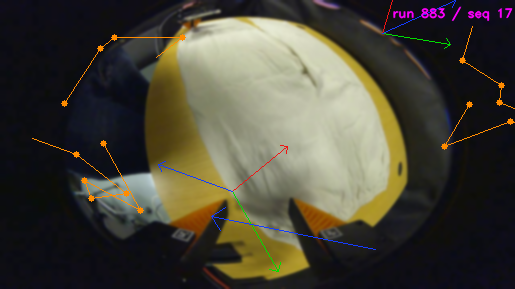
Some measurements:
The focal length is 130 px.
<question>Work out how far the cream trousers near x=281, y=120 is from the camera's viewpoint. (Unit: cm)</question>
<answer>I'd estimate 15.2 cm.</answer>
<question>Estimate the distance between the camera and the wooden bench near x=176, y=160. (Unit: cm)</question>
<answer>The camera is 13.0 cm from the wooden bench near x=176, y=160.</answer>
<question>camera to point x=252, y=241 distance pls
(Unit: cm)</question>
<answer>About 12.9 cm from the camera.</answer>
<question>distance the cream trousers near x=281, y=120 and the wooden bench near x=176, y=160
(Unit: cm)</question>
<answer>About 13.7 cm apart.</answer>
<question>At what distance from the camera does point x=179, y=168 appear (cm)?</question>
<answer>Estimated at 12.9 cm.</answer>
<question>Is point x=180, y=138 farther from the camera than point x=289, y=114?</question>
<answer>No</answer>
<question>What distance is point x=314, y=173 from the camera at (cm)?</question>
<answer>I'd estimate 14.9 cm.</answer>
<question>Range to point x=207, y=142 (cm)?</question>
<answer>13.8 cm from the camera.</answer>
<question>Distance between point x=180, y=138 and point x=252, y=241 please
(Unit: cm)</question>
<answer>17.7 cm or so.</answer>
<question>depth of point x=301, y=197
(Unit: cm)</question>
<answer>14.6 cm, roughly.</answer>
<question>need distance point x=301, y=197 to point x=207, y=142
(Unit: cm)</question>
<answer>I get 13.8 cm.</answer>
